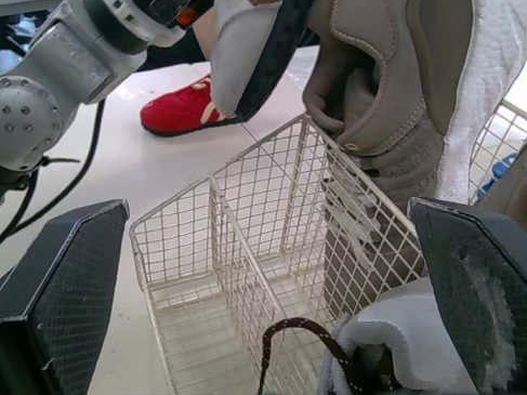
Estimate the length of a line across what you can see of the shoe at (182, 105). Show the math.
Actual size ~ 6.1 cm
Edges: (176, 91), (193, 130)
Apparent size = sqrt((193 - 176)**2 + (130 - 91)**2) = 43 px
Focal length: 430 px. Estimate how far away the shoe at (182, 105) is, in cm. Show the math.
Distance = focal length * actual size / apparent size = 430 * 6.1 / 43 = 61.0 cm
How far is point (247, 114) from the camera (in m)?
0.241
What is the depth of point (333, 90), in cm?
27.3
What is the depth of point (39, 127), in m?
0.270
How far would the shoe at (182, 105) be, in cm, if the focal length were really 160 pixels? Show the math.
Distance = focal length * actual size / apparent size = 160 * 6.1 / 43 = 22.7 cm
